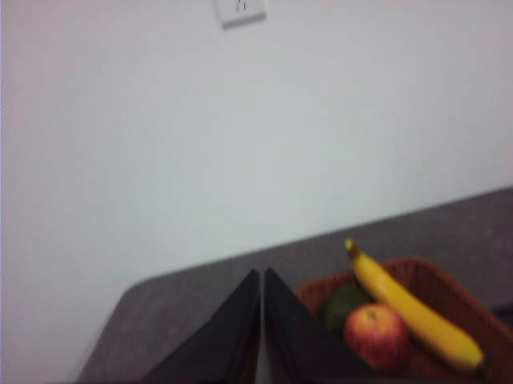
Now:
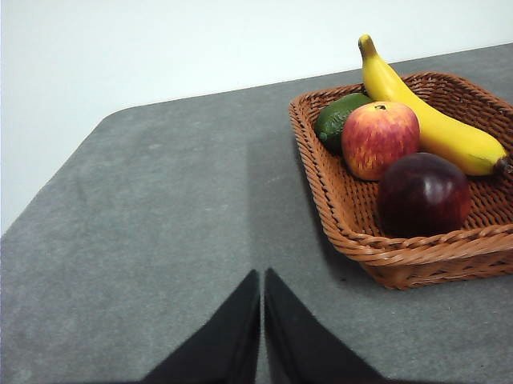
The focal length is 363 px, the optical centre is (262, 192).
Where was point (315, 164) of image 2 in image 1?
hidden
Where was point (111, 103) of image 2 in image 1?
[130, 277]
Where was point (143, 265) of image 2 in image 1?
out of view
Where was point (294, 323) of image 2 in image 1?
on the gripper
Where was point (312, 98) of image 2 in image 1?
[313, 287]
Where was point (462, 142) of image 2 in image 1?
[445, 344]
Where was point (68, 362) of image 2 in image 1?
out of view
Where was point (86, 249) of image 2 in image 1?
out of view
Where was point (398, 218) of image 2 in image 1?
out of view
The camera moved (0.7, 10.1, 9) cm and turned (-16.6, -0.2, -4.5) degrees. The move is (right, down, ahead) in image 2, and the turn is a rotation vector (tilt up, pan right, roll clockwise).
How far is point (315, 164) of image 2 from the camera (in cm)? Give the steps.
Same point in image 1: hidden, so can't triangulate
Depth by eye ~ 29.8 cm
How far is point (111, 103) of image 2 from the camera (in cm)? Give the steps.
Same point in image 1: (130, 277)
Lens distortion: small
Corrected for the turn = (130, 277) rotated by (16.6, 0.2, 4.5) degrees = (132, 160)
Shift in y = 160 - 103 = 57 px
Pixels from centre = 160 - 192 = -32 px
Depth = (focal length * move down - pixels from centre * move ahead) / shift = (363 * 10.1 - (-32) * 9) / 57 = (3666.3 - (-288)) / 57 = 3954.3 / 57 = 69.4 cm
